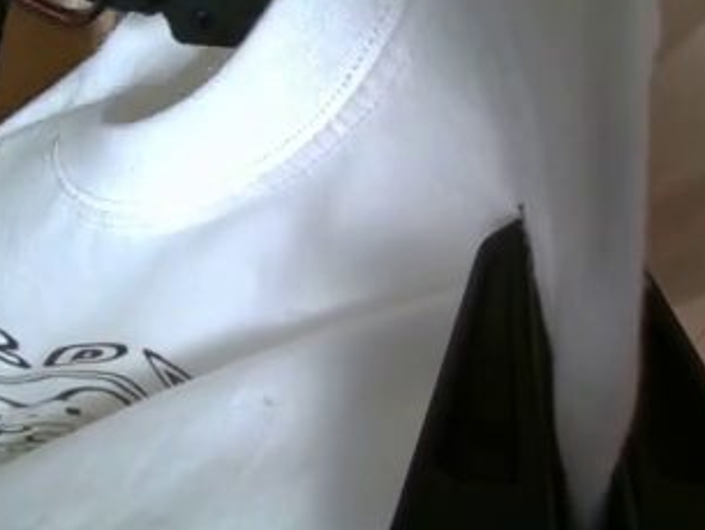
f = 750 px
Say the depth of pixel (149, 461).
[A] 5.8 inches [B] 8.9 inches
B
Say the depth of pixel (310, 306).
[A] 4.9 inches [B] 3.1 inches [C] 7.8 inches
C
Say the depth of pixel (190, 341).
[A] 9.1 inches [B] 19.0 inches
A
